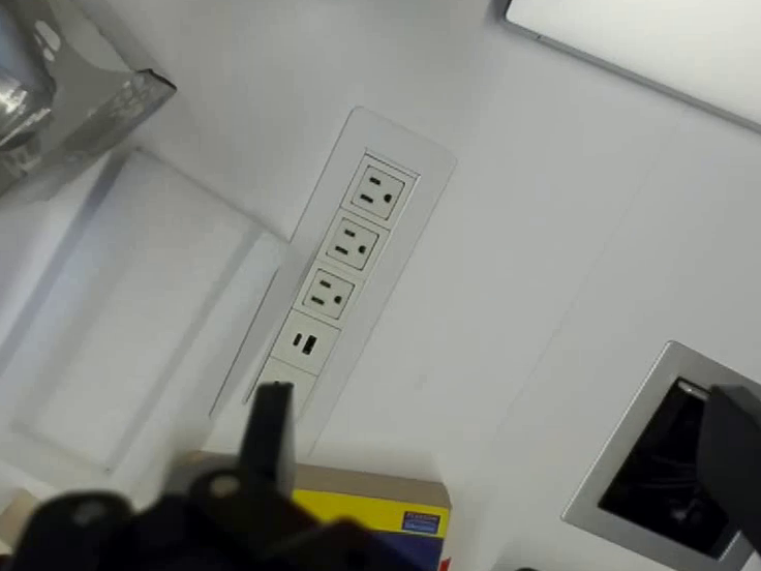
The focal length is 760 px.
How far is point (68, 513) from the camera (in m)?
0.105
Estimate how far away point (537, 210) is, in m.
0.514
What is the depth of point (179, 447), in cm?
53.7
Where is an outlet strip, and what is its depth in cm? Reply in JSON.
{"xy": [386, 173], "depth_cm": 49.9}
